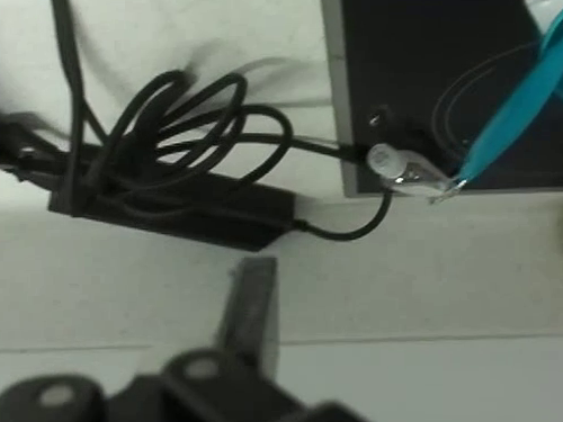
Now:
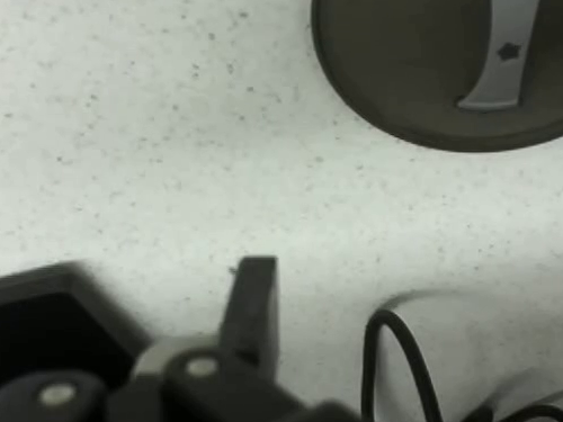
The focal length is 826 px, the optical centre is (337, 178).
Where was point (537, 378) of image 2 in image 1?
[226, 48]
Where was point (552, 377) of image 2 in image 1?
[239, 48]
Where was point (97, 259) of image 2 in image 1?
out of view
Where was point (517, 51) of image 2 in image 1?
out of view
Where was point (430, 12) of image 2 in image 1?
out of view
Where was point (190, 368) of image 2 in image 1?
on the gripper
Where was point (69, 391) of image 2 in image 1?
on the gripper
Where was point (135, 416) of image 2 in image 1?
on the gripper
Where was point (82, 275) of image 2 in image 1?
out of view
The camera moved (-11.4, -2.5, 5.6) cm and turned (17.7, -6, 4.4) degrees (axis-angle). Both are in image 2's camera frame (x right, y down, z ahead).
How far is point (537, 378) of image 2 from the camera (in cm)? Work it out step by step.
Match in image 1: (226, 48)
Lens distortion: small
Corrected for the turn = (226, 48) rotated by (-17.7, 6, -4.4) degrees = (314, 311)
Disparity in x = 314 − 537 = -223 px
Pixels from centre = 314 − 337 = -23 px
Depth = (focal length × move right − pixels from centre × move ahead) / disparity = (826 × (-11.4) − (-23) × 5.6) / (-223) = (-9416.4 − (-128.8)) / (-223) = -9287.6 / (-223) = 41.6 cm
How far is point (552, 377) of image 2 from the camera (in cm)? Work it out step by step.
Match in image 1: (239, 48)
Lens distortion: small
Corrected for the turn = (239, 48) rotated by (-17.7, 6, -4.4) degrees = (327, 310)
Disparity in x = 327 − 552 = -225 px
Pixels from centre = 327 − 337 = -10 px
Depth = (focal length × move right − pixels from centre × move ahead) / disparity = (826 × (-11.4) − (-10) × 5.6) / (-225) = (-9416.4 − (-56)) / (-225) = -9360.4 / (-225) = 41.6 cm
